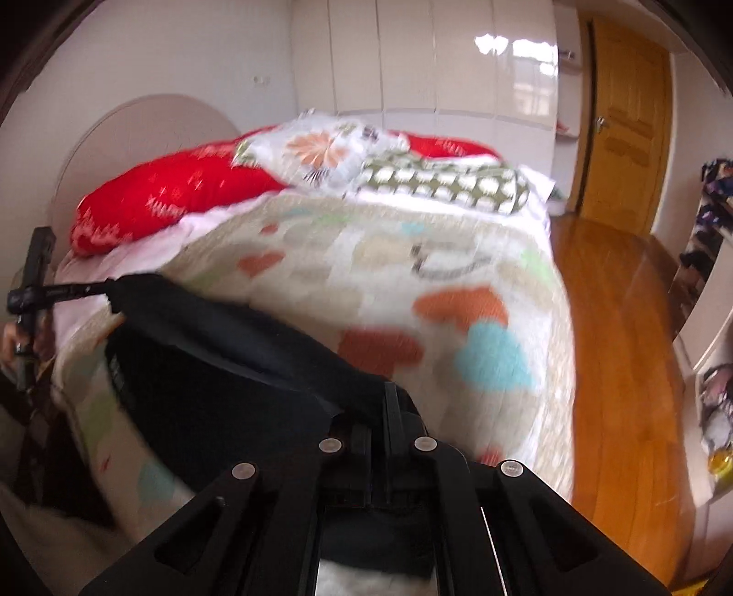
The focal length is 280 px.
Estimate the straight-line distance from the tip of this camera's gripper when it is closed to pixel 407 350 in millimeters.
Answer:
166

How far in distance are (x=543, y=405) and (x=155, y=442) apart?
40.4 cm

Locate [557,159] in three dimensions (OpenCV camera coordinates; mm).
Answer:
(1545, -1303, 1711)

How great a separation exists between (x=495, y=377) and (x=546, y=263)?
1.120 feet

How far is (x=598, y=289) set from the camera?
119.5cm

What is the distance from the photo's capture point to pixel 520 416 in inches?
9.10

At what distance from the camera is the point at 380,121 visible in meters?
1.775

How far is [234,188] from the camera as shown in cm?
75.0

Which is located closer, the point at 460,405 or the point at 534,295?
the point at 460,405

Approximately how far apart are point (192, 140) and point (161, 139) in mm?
238

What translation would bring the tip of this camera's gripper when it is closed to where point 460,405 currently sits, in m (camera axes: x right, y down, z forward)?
(0.080, 0.045, 0.111)

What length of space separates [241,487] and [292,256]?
45.6 centimetres

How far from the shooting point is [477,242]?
0.461 m

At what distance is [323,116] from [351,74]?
136.1 cm

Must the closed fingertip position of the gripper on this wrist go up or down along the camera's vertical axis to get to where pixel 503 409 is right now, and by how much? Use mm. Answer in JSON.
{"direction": "down", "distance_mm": 51}

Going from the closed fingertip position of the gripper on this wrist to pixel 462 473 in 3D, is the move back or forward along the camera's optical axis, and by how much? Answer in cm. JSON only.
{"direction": "back", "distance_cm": 6.5}

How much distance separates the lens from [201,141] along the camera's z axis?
4.415 ft

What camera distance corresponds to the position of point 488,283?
0.363 m

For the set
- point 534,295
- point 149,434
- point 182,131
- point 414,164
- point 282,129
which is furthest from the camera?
point 182,131

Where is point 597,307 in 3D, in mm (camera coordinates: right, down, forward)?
(1140, -40, 1093)

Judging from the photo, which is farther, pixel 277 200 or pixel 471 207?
pixel 277 200

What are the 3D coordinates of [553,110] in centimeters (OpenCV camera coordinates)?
(118.2, -133.7, 118.5)

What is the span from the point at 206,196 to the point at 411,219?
0.659 m

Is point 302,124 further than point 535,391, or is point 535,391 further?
point 302,124

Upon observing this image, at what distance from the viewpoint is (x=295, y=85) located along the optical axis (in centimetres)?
175.2

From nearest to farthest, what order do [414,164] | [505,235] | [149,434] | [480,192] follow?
[149,434] < [505,235] < [480,192] < [414,164]

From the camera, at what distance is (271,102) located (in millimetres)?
1699
